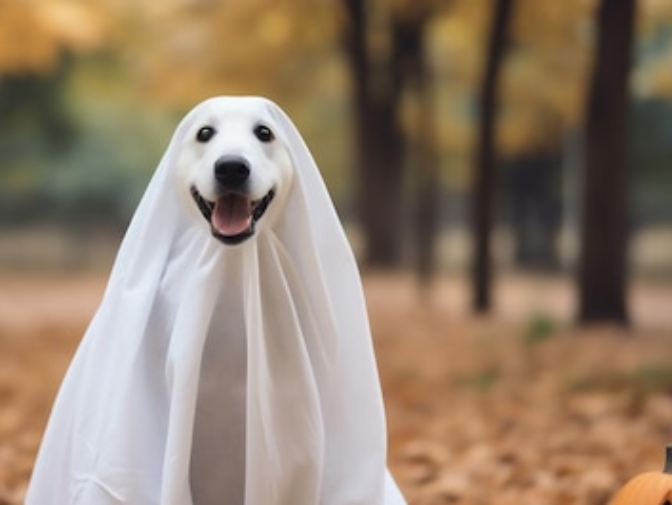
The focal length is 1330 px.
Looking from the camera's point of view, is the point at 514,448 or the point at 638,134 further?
the point at 638,134

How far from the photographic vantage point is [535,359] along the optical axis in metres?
10.1

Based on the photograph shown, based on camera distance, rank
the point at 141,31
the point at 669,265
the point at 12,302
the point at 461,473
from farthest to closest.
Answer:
the point at 141,31
the point at 669,265
the point at 12,302
the point at 461,473

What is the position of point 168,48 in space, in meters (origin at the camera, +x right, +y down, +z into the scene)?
(-2.83, -3.44, 22.44)

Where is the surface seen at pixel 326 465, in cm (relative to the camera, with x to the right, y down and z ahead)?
(-3, 58, 362)

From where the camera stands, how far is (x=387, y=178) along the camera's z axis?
78.3 ft

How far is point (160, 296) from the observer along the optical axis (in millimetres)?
3553

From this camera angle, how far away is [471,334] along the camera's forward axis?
1249 cm

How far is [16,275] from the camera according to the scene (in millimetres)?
32124

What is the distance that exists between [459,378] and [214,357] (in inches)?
243

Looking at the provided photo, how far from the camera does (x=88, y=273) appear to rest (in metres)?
33.0

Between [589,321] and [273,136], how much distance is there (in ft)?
29.8

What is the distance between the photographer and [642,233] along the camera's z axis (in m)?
25.4

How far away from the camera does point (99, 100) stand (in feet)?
114

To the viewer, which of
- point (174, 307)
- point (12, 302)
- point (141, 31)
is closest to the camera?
point (174, 307)

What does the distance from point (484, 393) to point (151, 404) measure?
548 centimetres

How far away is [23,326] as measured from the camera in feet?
47.3

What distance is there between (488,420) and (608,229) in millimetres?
4829

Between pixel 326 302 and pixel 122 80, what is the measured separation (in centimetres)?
3011

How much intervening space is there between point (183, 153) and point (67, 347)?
891 centimetres

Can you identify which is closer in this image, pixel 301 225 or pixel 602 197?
pixel 301 225

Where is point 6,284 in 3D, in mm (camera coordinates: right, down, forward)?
(-6848, 667, 27310)

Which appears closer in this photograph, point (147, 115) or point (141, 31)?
point (141, 31)
